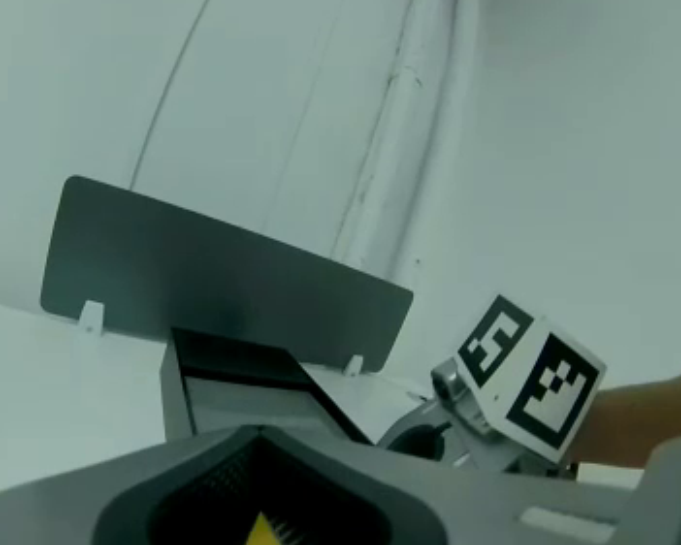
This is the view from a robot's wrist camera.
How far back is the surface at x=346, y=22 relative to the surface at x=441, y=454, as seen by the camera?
Roughly 0.485 m
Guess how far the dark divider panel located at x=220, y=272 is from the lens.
Roughly 0.491 m
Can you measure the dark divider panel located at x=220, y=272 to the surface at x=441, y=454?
Roughly 0.436 m
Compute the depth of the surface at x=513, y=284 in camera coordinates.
Roughly 0.871 m
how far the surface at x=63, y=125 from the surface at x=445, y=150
Roughly 0.971 m
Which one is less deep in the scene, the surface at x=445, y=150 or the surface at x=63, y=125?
The surface at x=63, y=125
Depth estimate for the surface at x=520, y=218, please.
Roughly 0.899 m
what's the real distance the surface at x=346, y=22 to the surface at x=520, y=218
Roughly 0.756 m
